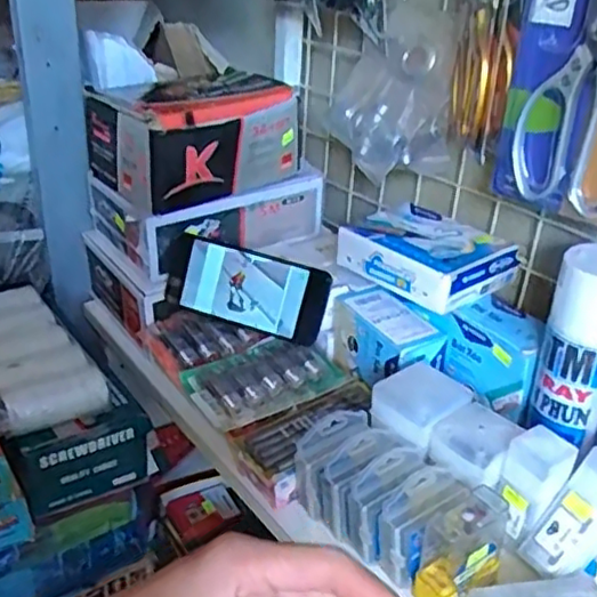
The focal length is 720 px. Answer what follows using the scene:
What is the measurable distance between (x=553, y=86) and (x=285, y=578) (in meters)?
0.420

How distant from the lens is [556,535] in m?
0.519

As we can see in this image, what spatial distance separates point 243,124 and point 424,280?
0.228 m

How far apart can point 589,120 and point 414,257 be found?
20.0 cm

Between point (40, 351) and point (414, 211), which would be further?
point (414, 211)

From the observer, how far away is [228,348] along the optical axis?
70.8 cm

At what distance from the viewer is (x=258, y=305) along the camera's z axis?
28.03 inches

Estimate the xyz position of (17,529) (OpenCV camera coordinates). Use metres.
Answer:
(-0.242, 0.199, 0.597)

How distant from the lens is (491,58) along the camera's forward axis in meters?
0.590

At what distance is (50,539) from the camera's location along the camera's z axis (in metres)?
0.622

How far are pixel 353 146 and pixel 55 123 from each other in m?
0.336

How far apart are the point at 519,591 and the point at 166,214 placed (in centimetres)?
45.3

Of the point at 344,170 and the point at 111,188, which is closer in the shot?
the point at 111,188

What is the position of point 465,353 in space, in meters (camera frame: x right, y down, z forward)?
(0.151, 0.050, 0.663)

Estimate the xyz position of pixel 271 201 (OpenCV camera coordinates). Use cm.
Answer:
(-3.0, -10.4, 78.1)

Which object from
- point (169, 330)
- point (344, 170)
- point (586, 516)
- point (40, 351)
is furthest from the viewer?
point (344, 170)

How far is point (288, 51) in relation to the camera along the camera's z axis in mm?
896

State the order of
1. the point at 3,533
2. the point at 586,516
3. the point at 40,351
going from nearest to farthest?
the point at 586,516
the point at 3,533
the point at 40,351

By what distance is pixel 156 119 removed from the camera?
66.8 cm

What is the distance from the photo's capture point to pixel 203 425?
2.911 feet

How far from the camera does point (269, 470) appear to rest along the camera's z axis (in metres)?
0.587

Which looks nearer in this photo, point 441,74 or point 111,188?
point 441,74

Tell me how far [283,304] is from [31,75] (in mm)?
380
